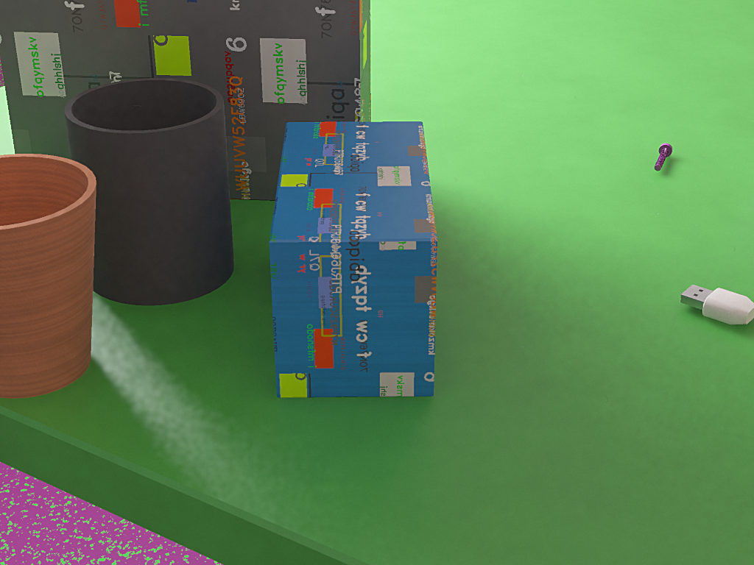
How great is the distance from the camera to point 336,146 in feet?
1.800

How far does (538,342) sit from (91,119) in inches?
9.06

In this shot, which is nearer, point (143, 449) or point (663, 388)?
point (143, 449)

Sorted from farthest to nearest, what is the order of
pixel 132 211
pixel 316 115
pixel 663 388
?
pixel 316 115
pixel 132 211
pixel 663 388

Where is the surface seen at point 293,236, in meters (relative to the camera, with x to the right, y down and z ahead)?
(-0.032, -0.017, 0.470)

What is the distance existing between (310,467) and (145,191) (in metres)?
0.154

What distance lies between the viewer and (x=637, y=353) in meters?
0.531

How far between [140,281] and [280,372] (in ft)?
0.337

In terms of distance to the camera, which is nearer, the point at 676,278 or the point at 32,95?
the point at 676,278

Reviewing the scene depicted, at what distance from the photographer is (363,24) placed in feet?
2.084

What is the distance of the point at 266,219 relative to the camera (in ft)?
2.125

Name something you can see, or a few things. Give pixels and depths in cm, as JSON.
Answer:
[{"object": "mug", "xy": [155, 187], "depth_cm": 54.1}, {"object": "bolt", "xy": [663, 154], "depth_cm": 70.9}]

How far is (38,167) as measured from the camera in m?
0.516

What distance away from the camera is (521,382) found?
51.1cm

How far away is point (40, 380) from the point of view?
0.500m

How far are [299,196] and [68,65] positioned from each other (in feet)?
0.666

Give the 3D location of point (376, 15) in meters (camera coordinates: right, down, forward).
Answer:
(0.000, -0.209, 0.971)

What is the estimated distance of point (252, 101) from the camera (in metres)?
0.641
